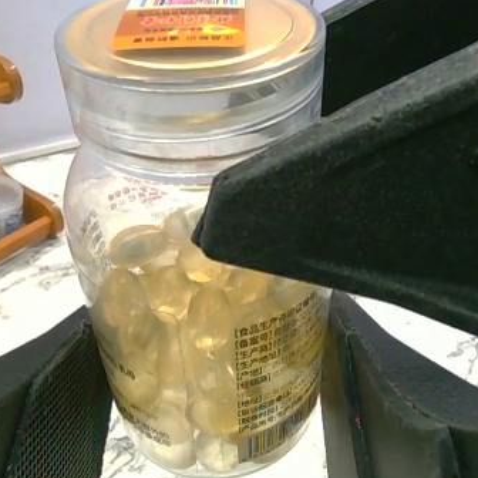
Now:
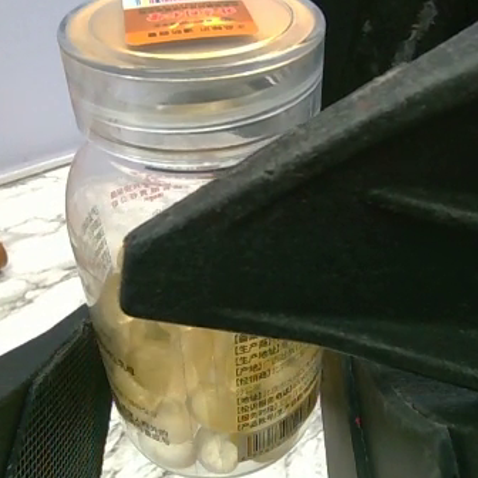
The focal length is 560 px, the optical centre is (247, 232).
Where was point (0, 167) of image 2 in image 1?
[65, 132]
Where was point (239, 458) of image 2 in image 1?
moved
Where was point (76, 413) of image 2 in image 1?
on the gripper
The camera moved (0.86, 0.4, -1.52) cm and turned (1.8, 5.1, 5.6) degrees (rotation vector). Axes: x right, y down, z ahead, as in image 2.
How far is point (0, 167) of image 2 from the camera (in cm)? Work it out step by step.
Same point in image 1: (65, 132)
Lens distortion: small
Corrected for the turn = (65, 132) rotated by (-1.8, -5.1, -5.6) degrees = (1, 168)
Shift in x = 1 − 0 = 1 px, too small to triangulate
Depth ≈ 74.3 cm
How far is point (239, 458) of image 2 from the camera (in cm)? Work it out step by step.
Same point in image 1: it moved, so can't triangulate
Depth ≈ 11.3 cm
